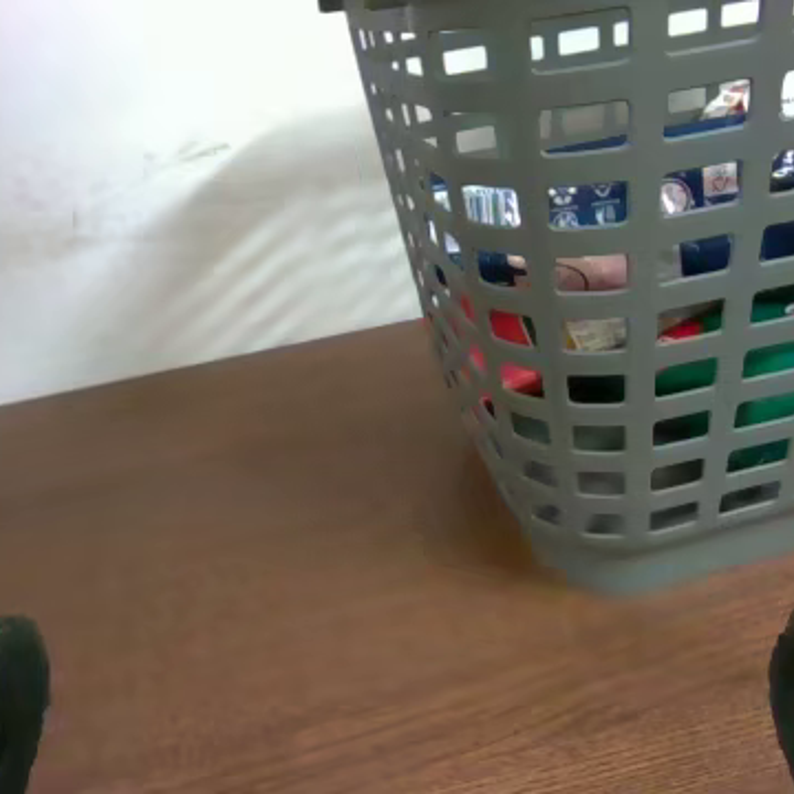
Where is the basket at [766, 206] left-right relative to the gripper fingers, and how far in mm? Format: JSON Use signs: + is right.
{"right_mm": 104}

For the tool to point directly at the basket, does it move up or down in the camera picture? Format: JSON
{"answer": "up"}

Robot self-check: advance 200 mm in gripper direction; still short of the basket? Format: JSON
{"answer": false}

